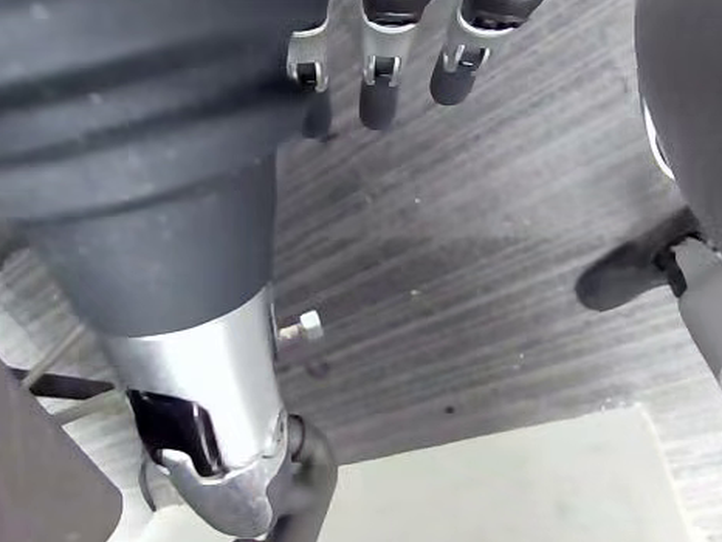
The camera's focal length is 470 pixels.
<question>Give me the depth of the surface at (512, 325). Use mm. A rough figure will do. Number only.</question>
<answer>708</answer>
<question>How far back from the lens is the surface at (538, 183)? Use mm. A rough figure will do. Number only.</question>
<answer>610</answer>
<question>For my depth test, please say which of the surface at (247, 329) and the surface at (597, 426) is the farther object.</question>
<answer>surface at (597, 426)</answer>
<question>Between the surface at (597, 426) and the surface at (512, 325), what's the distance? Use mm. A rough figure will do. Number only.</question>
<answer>210</answer>
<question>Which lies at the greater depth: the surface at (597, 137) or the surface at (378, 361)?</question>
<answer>surface at (378, 361)</answer>
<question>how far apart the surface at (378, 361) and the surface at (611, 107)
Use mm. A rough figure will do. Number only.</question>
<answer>483</answer>
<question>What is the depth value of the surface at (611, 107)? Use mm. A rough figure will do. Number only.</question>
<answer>555</answer>
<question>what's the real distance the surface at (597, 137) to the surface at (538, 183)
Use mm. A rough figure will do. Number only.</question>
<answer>80</answer>
